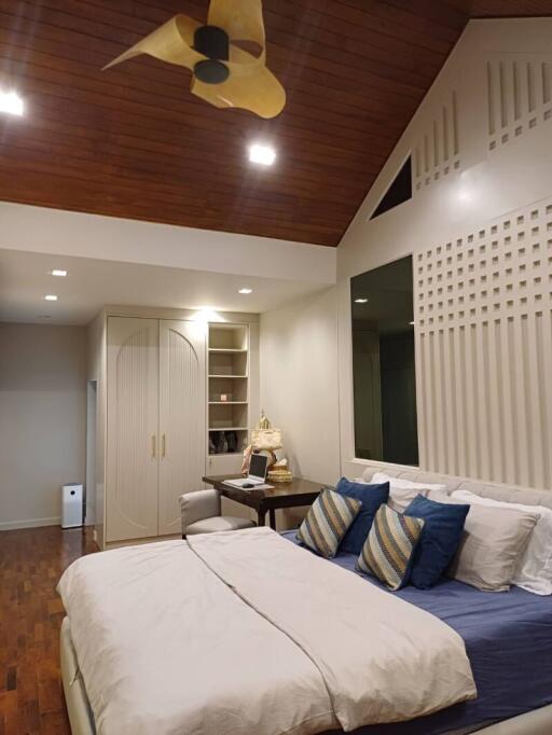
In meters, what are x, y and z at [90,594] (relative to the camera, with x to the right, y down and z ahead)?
(-0.87, 1.07, 2.51)

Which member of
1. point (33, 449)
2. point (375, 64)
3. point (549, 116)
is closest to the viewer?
point (549, 116)

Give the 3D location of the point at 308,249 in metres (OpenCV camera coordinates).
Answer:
(0.30, -1.09, 4.93)

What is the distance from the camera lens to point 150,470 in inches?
230

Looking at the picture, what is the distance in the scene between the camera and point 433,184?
3.84 meters

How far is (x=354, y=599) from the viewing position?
7.76 ft

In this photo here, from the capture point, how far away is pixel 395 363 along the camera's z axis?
417 cm

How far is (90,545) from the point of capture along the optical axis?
5902 millimetres

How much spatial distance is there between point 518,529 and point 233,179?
3.12 metres

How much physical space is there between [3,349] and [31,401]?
0.74 m

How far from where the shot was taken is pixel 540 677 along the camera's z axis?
225 centimetres

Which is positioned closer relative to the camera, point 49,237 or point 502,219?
point 502,219

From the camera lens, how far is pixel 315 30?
129 inches

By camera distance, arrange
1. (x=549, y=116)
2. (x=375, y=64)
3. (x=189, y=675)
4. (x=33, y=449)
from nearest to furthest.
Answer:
(x=189, y=675) → (x=549, y=116) → (x=375, y=64) → (x=33, y=449)

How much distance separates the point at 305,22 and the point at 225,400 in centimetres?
425

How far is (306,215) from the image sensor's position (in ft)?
15.2

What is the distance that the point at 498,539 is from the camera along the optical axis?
266 centimetres

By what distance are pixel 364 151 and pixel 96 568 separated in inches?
138

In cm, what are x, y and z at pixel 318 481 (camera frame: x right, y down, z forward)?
(42, 112, 527)

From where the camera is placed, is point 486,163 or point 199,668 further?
point 486,163

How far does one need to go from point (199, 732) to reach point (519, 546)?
1795mm

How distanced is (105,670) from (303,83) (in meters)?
3.49
